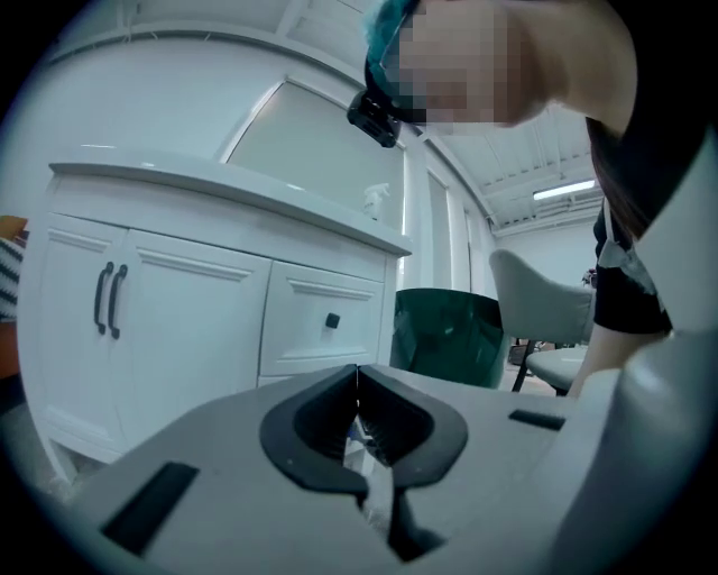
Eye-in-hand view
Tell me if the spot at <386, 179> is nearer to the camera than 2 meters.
yes
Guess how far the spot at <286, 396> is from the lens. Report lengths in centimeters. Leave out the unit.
6.7
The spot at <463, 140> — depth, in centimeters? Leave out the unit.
157.2
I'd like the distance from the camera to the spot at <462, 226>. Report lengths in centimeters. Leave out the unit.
222.6
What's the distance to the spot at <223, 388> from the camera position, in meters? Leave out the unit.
0.231
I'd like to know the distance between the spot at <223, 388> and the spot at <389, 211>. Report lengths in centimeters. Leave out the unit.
156.3
